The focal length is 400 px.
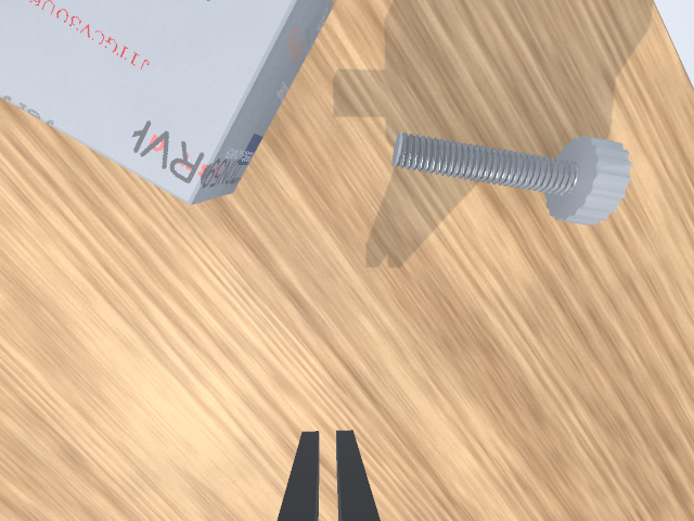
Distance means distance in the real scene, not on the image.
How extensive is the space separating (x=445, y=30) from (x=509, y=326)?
4.50 inches

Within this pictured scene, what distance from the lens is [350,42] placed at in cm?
14.0

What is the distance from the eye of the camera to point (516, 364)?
17.0 centimetres

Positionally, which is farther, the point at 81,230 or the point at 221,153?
the point at 81,230

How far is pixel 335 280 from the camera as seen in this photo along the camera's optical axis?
0.523ft

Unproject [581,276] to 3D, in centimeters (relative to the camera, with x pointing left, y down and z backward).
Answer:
(-9.4, 0.6, -16.2)

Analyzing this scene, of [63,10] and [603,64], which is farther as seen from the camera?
[603,64]

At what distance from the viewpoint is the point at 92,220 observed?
15.1cm

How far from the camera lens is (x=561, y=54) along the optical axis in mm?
143

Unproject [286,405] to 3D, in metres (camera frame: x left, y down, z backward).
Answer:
(0.025, 0.061, -0.171)

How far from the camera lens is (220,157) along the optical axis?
0.352 feet

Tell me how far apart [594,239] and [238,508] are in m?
0.19

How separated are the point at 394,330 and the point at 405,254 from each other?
1.25 inches

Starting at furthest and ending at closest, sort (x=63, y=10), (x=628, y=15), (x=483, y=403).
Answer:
1. (x=483, y=403)
2. (x=628, y=15)
3. (x=63, y=10)

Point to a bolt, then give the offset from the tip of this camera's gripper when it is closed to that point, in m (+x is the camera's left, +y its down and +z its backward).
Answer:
(570,180), offset (-0.079, -0.074, -0.030)

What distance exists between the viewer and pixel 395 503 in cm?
18.5

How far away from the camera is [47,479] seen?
17.6 centimetres

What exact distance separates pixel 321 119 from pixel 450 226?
0.205 feet
